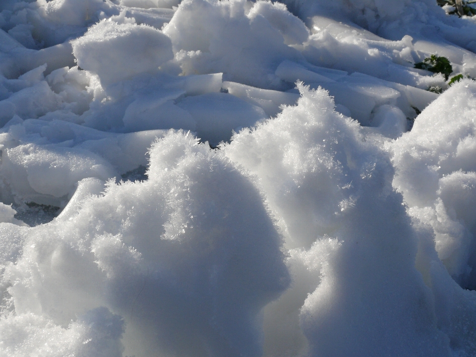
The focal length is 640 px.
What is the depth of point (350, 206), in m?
0.539
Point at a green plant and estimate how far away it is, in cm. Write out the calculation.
Pixel: (436, 65)
Edge pixels: (415, 63), (452, 68)
Size in pixels = √((452 − 415)² + (68 − 63)²) = 37 px
Actual size ≈ 5.1 cm
Distance = focal length × actual size / size in pixels = 640 × 5.1 / 37 = 88.2 cm
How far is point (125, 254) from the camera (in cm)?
50.4
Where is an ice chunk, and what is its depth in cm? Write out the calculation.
Pixel: (121, 50)
Edge pixels: (73, 52), (171, 48)
Size in pixels = √((171 − 73)² + (52 − 48)²) = 98 px
Actual size ≈ 11.8 cm
Distance = focal length × actual size / size in pixels = 640 × 11.8 / 98 = 77.1 cm
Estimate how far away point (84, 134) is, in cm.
72.0
